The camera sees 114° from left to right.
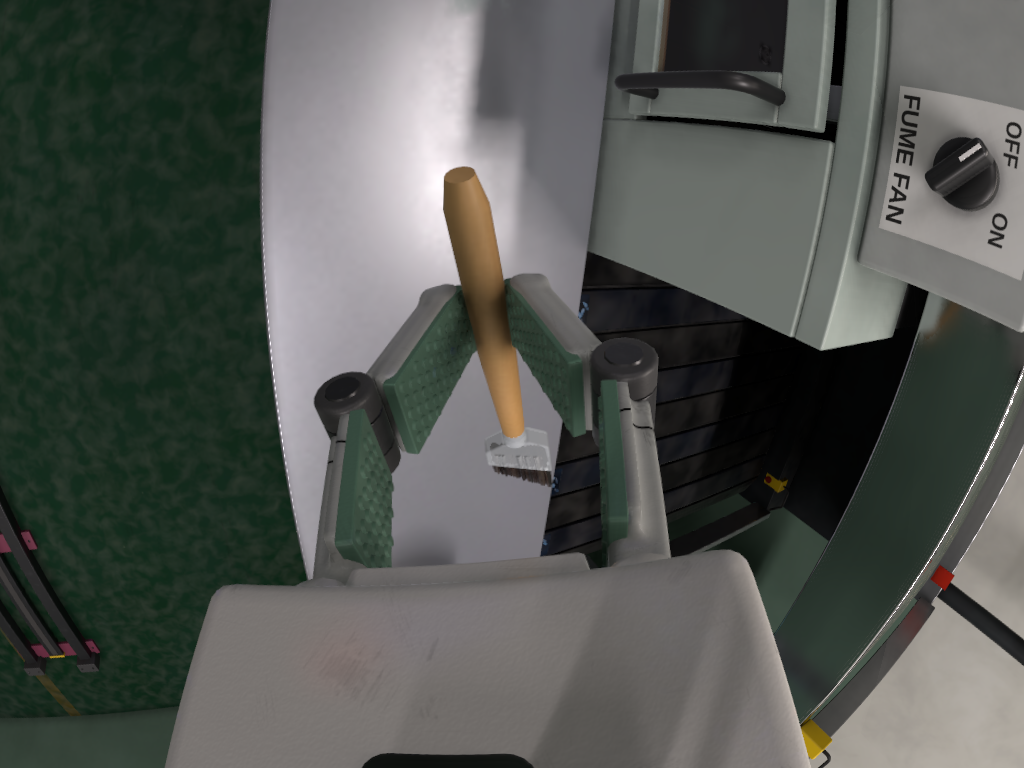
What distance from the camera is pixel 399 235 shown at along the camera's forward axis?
330mm

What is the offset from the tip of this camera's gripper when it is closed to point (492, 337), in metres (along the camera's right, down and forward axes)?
(0.001, 0.002, 0.006)

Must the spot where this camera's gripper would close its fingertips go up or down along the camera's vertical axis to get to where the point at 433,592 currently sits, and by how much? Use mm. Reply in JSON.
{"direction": "down", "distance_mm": 43}

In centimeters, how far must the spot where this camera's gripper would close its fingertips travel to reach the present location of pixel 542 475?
12.1

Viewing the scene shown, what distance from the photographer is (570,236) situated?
1.288 ft

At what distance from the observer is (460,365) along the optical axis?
158 mm

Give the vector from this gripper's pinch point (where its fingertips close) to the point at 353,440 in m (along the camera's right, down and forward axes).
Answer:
(-0.027, 0.029, -0.051)

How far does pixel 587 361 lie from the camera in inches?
4.73

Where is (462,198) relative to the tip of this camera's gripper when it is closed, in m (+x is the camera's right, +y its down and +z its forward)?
(-0.005, -0.029, -0.035)

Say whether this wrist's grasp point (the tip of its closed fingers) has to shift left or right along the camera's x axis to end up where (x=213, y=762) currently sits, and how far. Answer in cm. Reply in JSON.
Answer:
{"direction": "left", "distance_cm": 2.8}

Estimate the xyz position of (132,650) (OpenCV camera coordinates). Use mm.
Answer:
(-1179, 828, 1147)

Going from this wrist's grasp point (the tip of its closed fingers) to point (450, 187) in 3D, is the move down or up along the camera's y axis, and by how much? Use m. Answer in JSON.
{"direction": "up", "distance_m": 0.031}

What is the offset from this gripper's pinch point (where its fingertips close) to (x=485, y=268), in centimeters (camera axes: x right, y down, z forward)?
(0.0, -1.5, -1.7)

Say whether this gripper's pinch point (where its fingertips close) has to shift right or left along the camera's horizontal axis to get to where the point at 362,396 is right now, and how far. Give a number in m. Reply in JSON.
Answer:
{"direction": "left", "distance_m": 0.028}

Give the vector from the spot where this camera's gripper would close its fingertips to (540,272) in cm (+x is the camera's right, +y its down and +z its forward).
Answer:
(2.9, -6.9, 23.7)

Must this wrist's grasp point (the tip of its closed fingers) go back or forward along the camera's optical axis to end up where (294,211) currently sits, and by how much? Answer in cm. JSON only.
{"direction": "forward", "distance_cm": 13.2}

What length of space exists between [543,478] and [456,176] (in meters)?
0.18

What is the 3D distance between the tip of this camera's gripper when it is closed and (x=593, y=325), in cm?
33.1
